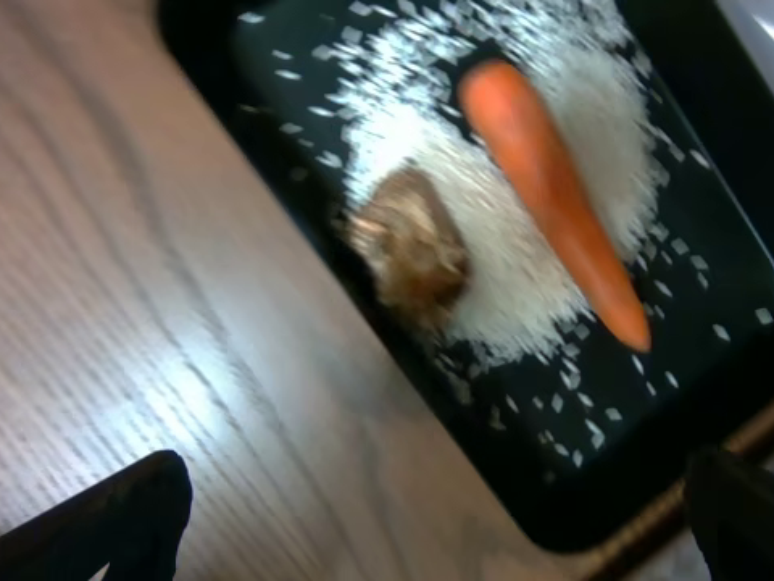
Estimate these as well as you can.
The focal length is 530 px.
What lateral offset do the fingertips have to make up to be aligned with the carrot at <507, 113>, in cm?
right 2.8 centimetres
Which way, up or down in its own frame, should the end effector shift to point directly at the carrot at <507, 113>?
up
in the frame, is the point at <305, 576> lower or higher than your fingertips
lower
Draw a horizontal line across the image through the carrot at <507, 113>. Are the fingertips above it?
no
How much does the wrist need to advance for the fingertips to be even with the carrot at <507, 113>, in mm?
146 millimetres
